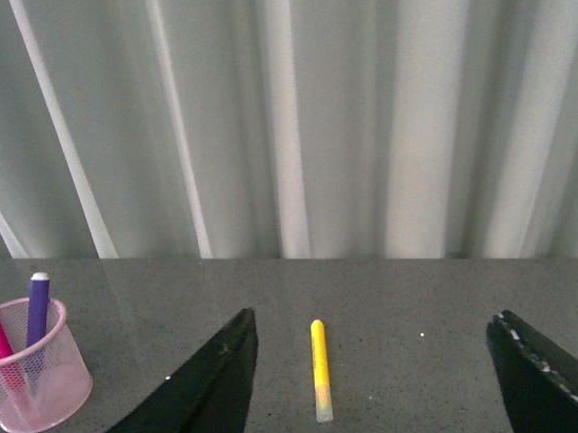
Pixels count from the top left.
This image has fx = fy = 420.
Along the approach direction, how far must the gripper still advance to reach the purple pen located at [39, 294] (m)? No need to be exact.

0.23

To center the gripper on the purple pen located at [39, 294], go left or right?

left

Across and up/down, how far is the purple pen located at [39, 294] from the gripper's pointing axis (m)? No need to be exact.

0.29 to the left; 0.18 down

